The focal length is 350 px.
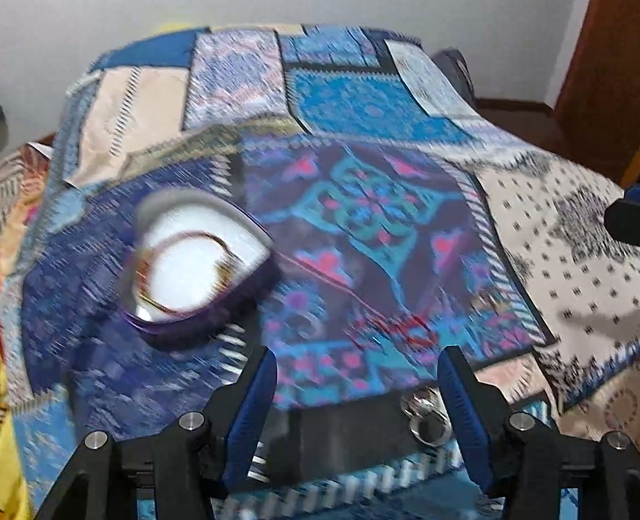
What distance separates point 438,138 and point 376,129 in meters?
0.09

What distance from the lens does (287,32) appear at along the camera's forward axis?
2.055ft

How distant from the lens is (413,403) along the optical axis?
176 millimetres

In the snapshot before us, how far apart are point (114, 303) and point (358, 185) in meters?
0.20

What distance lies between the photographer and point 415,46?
25.95 inches

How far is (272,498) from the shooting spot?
5.29 inches

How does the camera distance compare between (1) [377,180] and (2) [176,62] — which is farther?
(2) [176,62]

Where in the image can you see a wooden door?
(638, 33)

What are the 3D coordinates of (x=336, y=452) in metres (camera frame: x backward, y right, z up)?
(-0.155, 0.006, -0.097)

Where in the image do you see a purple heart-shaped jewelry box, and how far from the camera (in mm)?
(193,270), 201 mm

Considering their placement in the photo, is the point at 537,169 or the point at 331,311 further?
the point at 537,169

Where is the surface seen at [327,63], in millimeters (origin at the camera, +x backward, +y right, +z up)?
(-578, 6, 372)

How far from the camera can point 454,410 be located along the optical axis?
0.292 ft

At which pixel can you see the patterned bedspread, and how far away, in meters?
(357,90), 0.556 meters

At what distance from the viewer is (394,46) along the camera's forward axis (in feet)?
2.09

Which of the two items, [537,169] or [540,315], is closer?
[540,315]

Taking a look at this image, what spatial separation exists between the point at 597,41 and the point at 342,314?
7.105 feet

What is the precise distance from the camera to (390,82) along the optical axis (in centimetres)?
58.4

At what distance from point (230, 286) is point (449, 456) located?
15.1 centimetres

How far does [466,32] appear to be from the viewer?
1.31 m
